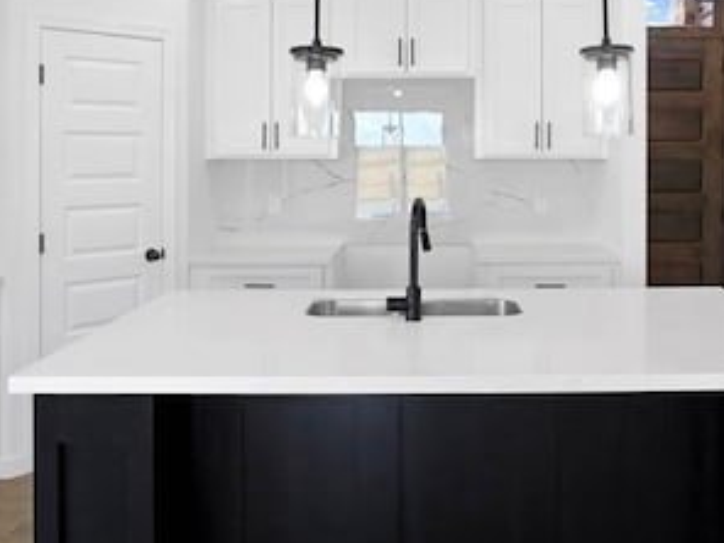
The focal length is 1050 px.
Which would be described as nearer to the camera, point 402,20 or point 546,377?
point 546,377

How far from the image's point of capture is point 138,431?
7.95ft

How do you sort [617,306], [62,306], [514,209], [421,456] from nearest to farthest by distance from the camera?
[421,456]
[617,306]
[62,306]
[514,209]

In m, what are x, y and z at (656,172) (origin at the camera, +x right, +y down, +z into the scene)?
(2.08, -0.70, 7.31)

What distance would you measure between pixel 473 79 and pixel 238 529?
10.6 ft

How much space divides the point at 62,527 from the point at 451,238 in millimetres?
3547

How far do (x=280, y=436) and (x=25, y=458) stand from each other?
7.35 ft

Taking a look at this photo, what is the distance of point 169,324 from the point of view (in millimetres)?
2925

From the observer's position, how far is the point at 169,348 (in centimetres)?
254

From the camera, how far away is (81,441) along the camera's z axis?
7.96 feet

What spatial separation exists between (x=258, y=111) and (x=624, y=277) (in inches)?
78.7

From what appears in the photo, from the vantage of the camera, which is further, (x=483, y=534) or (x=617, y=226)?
(x=617, y=226)

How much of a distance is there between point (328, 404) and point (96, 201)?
93.4 inches

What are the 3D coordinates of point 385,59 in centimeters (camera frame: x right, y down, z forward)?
(12, -106, 519)

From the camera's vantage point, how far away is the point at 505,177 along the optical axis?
567 cm

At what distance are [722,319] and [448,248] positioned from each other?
266cm

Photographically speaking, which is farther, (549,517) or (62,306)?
(62,306)

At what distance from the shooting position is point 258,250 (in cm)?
530

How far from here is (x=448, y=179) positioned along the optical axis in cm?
569

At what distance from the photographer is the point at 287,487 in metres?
2.73

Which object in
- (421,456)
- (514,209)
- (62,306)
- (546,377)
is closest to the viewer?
(546,377)

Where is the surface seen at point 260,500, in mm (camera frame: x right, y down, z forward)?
(-260, 588, 2735)

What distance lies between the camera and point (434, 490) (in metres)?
2.72
